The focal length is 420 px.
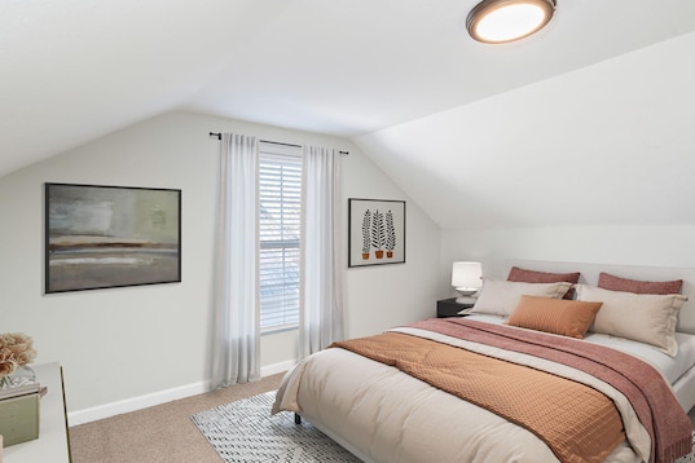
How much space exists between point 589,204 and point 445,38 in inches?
88.5

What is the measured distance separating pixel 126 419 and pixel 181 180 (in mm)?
1801

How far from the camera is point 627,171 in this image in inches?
121

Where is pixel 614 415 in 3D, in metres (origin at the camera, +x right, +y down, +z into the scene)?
(1.26, 0.87, 1.89)

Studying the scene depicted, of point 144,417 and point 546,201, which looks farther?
point 546,201

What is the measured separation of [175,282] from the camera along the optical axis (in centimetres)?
338

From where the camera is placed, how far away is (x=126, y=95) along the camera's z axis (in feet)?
6.80

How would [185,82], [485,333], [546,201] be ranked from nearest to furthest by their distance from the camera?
[185,82] → [485,333] → [546,201]

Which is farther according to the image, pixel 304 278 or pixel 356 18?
pixel 304 278

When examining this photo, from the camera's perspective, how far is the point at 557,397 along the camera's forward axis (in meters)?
1.92

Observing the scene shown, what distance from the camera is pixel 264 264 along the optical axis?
3.89 m

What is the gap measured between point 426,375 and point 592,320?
1629mm

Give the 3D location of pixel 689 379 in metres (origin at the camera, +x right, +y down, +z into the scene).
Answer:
(2.29, 0.99, 2.68)

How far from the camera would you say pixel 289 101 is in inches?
125

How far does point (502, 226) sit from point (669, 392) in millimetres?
2443

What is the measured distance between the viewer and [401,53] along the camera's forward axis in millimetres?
2358

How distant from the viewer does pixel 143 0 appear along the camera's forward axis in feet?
3.83

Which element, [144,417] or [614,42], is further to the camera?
[144,417]

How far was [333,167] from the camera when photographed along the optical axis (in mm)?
4216

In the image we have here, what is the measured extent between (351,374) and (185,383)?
1.69m

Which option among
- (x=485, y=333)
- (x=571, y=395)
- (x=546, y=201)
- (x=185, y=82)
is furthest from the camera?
(x=546, y=201)

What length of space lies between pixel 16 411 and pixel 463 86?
9.18 feet

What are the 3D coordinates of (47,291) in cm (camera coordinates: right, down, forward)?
(-198, 40, 289)
